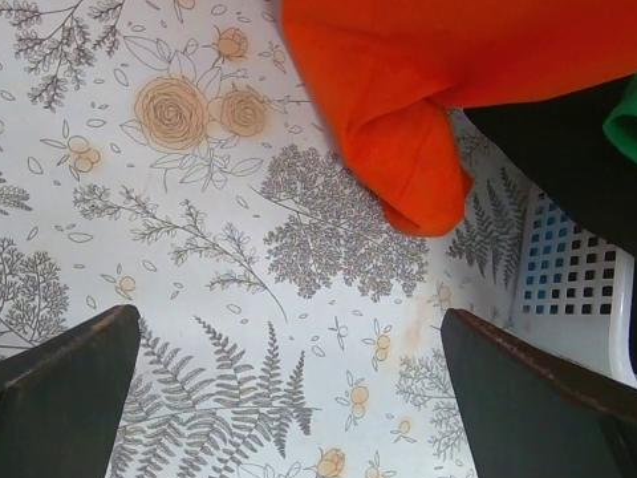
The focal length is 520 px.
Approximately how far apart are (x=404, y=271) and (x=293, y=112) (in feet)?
0.409

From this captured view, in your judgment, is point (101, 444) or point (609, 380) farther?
point (101, 444)

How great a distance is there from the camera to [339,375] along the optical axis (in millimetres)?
315

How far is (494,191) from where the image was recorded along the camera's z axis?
0.395 meters

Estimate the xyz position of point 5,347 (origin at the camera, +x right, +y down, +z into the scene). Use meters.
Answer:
(-0.142, 0.049, 0.227)

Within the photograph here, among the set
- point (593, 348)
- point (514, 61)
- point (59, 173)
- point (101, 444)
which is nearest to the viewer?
point (101, 444)

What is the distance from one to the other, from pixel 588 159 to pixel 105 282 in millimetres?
267

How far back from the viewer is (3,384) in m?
0.085

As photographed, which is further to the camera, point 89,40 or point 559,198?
point 559,198

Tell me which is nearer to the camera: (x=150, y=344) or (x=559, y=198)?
(x=150, y=344)

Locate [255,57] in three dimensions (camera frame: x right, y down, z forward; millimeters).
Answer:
(-37, -105, 303)

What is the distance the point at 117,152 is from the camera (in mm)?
259

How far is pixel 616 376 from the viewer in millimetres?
283

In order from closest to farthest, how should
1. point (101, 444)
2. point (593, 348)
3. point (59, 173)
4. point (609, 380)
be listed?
point (609, 380), point (101, 444), point (59, 173), point (593, 348)

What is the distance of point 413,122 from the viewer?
0.332 meters

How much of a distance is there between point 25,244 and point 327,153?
0.175m

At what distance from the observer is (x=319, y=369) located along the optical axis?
30.8cm

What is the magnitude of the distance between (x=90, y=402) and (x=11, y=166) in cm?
16.8

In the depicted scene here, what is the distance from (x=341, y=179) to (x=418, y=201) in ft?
0.167

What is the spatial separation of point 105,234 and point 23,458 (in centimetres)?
18.2

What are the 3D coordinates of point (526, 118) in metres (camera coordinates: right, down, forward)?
(0.123, -0.071, 0.315)

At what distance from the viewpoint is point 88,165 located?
0.252 metres

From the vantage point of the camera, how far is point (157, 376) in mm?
261
